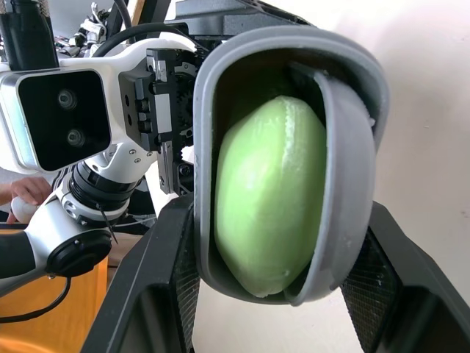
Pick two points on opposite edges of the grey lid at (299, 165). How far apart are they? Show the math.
Real span ≈ 3.8 cm
Edge pixels: (194, 165), (374, 165)
Span in the image = 374 - 194 = 180 px
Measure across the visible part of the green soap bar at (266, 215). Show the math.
Real span ≈ 4.4 cm
Edge pixels: (260, 296), (277, 97)
Span in the image = sqrt((277 - 260)^2 + (296 - 97)^2) = 200 px
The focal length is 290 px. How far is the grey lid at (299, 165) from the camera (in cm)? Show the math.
Distance = focal length * real span / span in the image = 290 * 3.8 / 180 = 6.1 cm
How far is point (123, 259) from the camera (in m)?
0.06
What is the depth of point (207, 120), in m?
0.06
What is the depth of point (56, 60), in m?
0.15
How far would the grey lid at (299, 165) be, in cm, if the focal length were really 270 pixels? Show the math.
Distance = focal length * real span / span in the image = 270 * 3.8 / 180 = 5.7 cm
